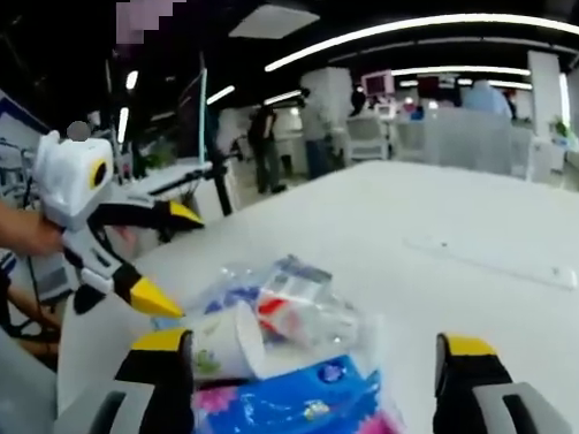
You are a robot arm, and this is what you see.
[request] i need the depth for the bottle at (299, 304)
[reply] 20.2 cm.
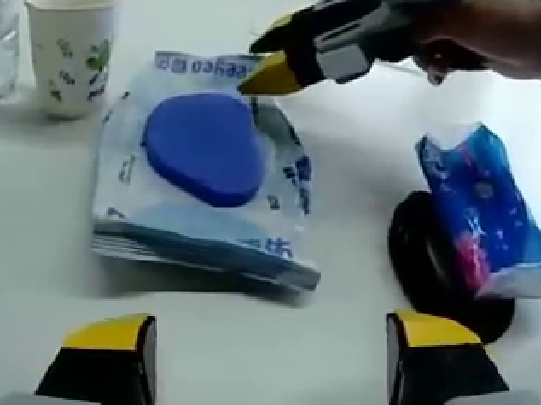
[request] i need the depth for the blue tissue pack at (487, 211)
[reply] 21.2 cm.
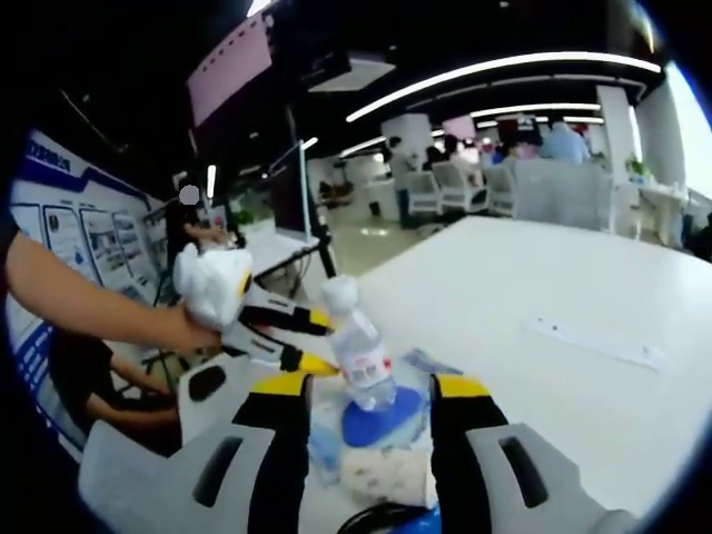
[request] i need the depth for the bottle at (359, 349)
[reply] 21.2 cm.
